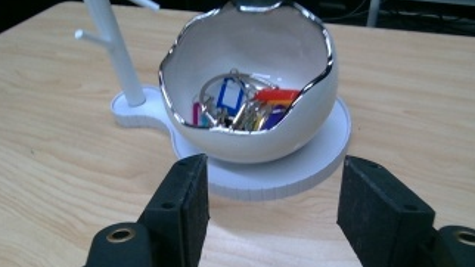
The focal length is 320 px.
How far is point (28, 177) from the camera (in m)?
0.31
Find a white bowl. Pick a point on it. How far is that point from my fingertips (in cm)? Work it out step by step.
Where the fingertips would meet: at (274, 188), depth ~ 11.2 cm
White bowl: at (263, 40), depth ~ 28.7 cm
Ahead = object depth - fingertip depth = 28.7 - 11.2 = 17.5 cm
Right of the fingertips ~ 0.4 cm
Down from the fingertips ~ -12.2 cm
Distance = sqrt(ahead**2 + right**2 + down**2) = sqrt(17.5**2 + 0.4**2 + (-12.2)**2) = 21.3 cm
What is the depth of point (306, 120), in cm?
21.7
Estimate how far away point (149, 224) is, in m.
0.07
